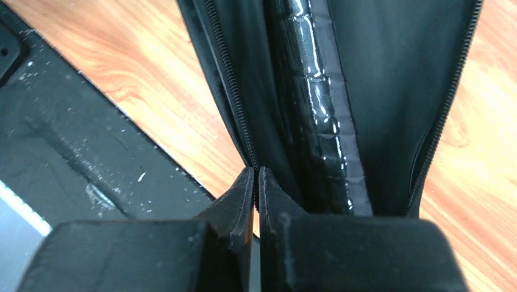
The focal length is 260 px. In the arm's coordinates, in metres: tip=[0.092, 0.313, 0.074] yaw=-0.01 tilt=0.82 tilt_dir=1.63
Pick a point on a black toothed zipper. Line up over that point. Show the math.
Black toothed zipper: at (438, 125)
Where the gripper would land: (255, 162)
Offset right in the image ≈ 0.128 m
Offset up in the image ≈ 0.028 m
Image right, in the arm's axes = (cos(yaw), sin(yaw)) = (cos(-0.01), sin(-0.01)) = (1.000, -0.010)
Image up, in the arm's axes = (-sin(yaw), cos(yaw)) = (0.010, 1.000)
Move = offset right × image right + offset up × image up = 0.128 × (1.000, -0.010) + 0.028 × (0.010, 1.000) = (0.128, 0.027) m
Goal = tip + move = (0.092, 0.313) + (0.128, 0.027) = (0.220, 0.340) m
Distance to move = √(0.128² + 0.027²) = 0.131 m
Lined up before the move (within 0.02 m)? 0.131 ≥ 0.02, so no
